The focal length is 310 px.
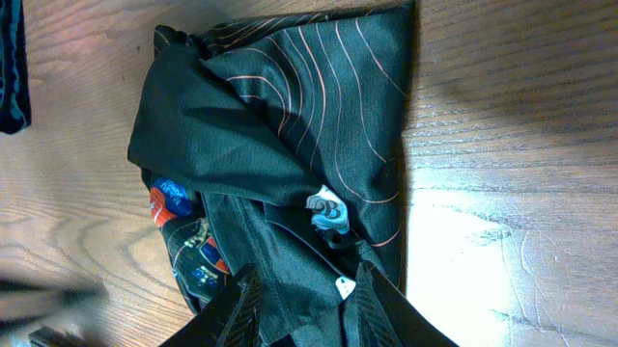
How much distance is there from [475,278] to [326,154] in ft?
0.339

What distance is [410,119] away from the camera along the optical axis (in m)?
0.169

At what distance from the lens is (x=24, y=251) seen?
54.0cm

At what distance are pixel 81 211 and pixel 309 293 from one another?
366 millimetres

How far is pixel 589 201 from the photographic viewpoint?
13.6 cm

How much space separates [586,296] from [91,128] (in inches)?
17.21

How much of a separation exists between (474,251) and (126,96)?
1.050 feet

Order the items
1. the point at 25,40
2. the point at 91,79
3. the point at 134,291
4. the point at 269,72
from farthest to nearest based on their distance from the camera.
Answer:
the point at 25,40
the point at 134,291
the point at 91,79
the point at 269,72

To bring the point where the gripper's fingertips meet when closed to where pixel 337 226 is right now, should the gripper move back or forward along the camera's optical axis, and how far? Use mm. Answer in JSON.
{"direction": "forward", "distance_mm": 81}

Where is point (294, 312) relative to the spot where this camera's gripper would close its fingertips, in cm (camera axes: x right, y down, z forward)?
(-0.7, 4.7, 8.7)

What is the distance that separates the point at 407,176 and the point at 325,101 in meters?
0.062

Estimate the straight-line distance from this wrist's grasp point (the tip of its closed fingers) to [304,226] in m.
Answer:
0.080

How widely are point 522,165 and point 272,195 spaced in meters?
0.124

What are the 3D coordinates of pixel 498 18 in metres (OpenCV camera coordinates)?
(0.088, -0.070, 0.141)

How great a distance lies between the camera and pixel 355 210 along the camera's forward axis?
0.173 meters

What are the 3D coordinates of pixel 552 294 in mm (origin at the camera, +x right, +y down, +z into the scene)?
(118, 59, 149)

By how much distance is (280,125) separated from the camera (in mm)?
190

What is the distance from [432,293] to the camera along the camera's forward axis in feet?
0.589

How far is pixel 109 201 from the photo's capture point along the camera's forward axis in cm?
35.5

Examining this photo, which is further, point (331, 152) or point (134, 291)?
point (134, 291)

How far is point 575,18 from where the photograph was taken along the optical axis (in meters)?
0.128

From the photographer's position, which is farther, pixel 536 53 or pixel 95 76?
pixel 95 76

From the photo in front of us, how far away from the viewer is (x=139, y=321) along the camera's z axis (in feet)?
1.209

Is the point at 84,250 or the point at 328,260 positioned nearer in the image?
the point at 328,260

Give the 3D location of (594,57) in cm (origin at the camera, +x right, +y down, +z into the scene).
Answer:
(11.8, -4.7, 12.7)

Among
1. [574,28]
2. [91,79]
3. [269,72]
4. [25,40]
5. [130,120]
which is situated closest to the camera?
[574,28]

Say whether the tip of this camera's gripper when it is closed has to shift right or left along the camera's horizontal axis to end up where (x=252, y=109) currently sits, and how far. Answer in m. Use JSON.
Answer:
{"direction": "left", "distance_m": 0.033}
